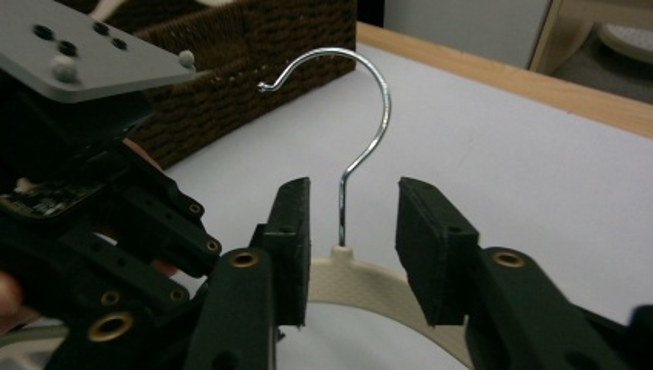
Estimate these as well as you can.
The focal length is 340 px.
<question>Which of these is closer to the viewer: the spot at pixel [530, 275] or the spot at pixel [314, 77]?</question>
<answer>spot at pixel [530, 275]</answer>
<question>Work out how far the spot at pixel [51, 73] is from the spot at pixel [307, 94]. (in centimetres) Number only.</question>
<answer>31.9</answer>
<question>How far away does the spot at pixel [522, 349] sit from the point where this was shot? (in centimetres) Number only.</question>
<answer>5.0</answer>
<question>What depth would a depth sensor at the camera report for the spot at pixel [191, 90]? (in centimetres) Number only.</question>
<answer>30.0</answer>
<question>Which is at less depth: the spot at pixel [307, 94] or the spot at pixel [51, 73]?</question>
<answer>spot at pixel [51, 73]</answer>
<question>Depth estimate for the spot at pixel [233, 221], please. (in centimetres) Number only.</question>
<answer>27.3</answer>
